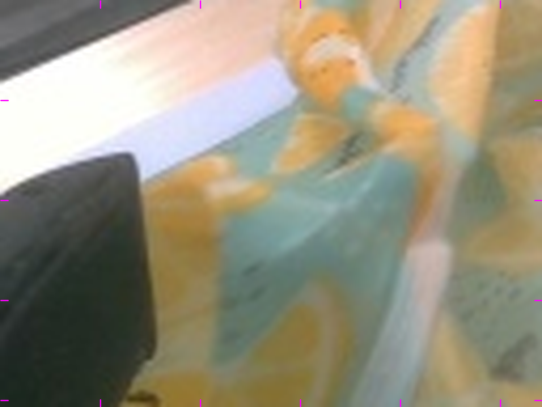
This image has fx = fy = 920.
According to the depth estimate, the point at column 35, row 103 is 47.6 centimetres from the camera.
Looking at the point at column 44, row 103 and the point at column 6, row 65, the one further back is the point at column 6, row 65.
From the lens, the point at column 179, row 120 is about 39.6 centimetres away.
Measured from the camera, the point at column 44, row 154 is 44.7 centimetres away.
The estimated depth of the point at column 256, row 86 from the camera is 41.0 centimetres.
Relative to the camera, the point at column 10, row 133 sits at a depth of 46.1 centimetres.
